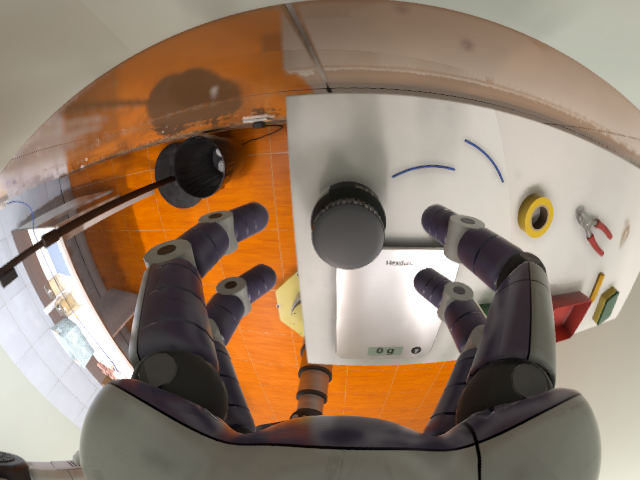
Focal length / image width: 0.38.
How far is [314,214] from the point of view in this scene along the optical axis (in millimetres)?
252

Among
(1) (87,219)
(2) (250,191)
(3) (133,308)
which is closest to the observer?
(1) (87,219)

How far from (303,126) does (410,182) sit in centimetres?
14.1

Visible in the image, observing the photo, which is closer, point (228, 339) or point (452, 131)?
point (228, 339)

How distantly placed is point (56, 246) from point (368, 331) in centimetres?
116.5

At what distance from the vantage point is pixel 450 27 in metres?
0.078

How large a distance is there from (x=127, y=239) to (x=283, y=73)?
6.008 feet

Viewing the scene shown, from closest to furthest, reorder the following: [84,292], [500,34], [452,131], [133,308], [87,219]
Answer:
[500,34] → [452,131] → [87,219] → [84,292] → [133,308]

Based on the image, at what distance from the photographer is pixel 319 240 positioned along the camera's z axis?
231 mm

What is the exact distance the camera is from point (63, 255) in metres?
0.576

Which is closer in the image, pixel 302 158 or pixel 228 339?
pixel 228 339

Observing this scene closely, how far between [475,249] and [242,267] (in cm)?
136.0

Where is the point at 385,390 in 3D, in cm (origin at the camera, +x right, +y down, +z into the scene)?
(57.1, 131.2, 178.8)

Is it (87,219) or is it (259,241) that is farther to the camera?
(259,241)

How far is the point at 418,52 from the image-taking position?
12.6 cm

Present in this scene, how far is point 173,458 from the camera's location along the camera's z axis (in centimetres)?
2.6

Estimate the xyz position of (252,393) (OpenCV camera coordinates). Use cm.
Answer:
(-67.9, 154.4, 204.6)

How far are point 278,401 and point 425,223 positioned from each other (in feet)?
8.355

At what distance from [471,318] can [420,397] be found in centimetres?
237.4

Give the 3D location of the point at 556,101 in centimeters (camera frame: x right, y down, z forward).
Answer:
(24.5, -14.3, 13.5)

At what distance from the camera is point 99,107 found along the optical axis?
140 millimetres

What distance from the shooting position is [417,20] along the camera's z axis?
0.258 ft

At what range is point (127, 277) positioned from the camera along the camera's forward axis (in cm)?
156.7
